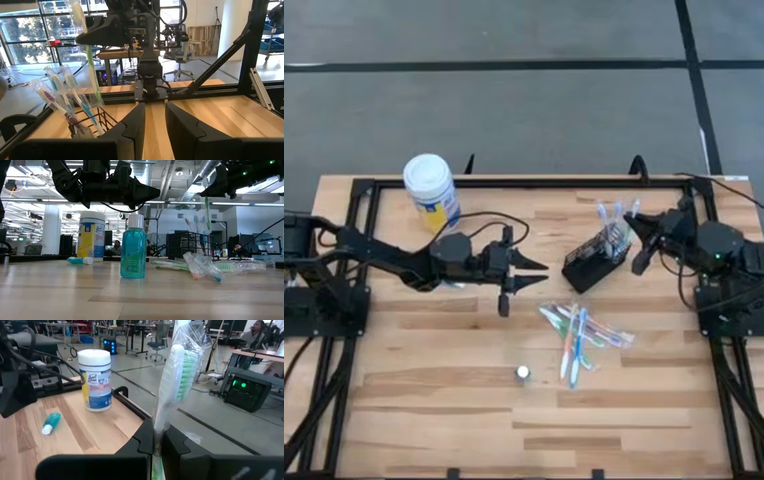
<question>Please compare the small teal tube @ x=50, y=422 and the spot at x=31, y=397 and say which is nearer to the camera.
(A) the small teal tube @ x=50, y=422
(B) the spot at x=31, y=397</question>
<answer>B</answer>
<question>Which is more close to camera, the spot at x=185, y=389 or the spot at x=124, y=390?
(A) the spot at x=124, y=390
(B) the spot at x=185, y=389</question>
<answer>B</answer>
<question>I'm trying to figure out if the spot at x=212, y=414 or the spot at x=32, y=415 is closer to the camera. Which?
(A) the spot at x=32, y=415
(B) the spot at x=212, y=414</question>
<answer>A</answer>
